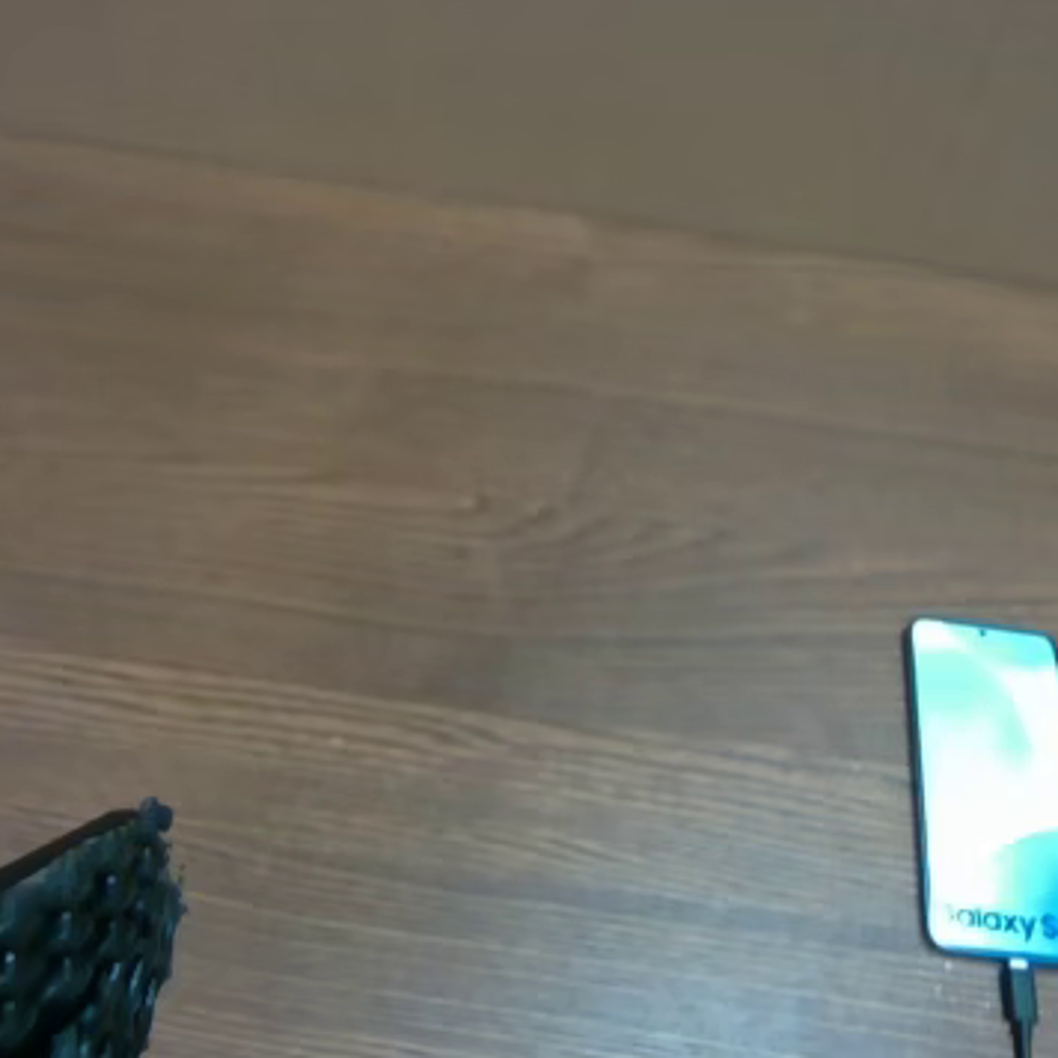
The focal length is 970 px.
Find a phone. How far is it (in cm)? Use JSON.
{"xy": [1005, 851], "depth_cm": 41.9}
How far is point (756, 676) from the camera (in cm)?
46.6
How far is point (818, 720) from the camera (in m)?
0.455
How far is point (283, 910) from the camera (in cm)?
38.2
